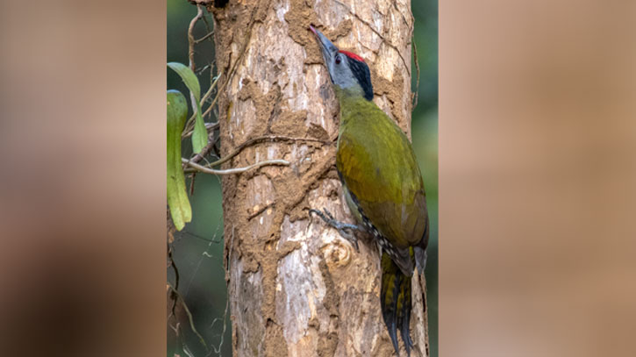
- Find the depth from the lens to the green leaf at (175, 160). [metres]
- 0.797 m.
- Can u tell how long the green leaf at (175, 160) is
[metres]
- 0.120 m.
